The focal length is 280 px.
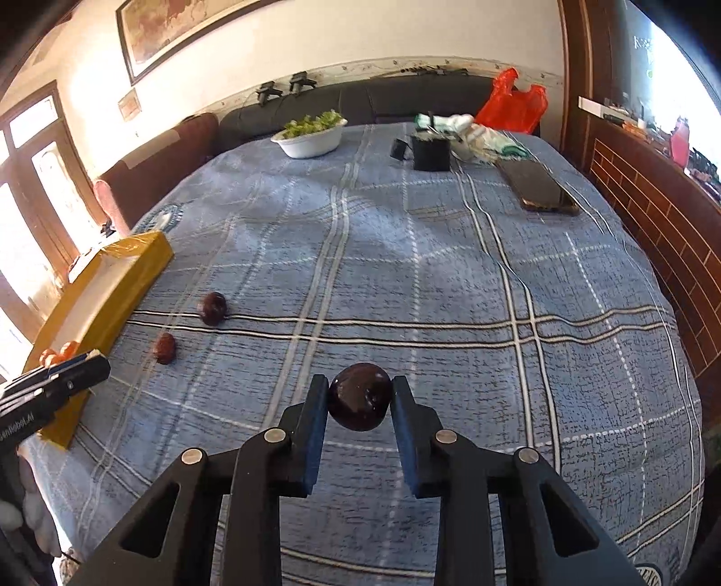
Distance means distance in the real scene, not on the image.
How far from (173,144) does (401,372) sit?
5.920ft

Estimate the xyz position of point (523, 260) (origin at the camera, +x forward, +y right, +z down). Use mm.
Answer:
(204, 143, -43)

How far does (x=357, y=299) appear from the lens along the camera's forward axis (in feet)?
0.699

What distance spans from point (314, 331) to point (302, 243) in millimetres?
112

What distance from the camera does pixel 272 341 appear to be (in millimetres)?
201

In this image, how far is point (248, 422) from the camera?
0.159 m

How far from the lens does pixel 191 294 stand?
0.847 feet

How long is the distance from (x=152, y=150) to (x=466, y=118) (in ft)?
5.249

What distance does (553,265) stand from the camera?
19.1cm

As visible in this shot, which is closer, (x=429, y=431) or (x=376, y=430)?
(x=429, y=431)

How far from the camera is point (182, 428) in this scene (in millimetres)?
159

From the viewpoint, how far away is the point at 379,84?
1090 mm

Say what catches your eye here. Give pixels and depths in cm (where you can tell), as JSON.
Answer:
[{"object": "dark glossy plum", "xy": [359, 397], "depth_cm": 10.5}, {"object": "red plastic bag", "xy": [512, 102], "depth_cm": 70.0}, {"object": "yellow-rimmed cardboard box", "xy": [135, 257]}, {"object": "black box", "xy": [431, 152], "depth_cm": 32.7}, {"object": "smaller red date", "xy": [165, 348], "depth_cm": 19.5}, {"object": "dark red plum", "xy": [213, 308], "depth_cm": 21.1}]

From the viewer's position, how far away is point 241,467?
5.8cm

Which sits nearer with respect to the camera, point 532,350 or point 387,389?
point 387,389

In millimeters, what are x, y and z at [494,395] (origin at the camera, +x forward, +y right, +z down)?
(145, 82, 50)

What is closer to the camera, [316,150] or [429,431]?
[429,431]

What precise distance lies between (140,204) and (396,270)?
1547mm
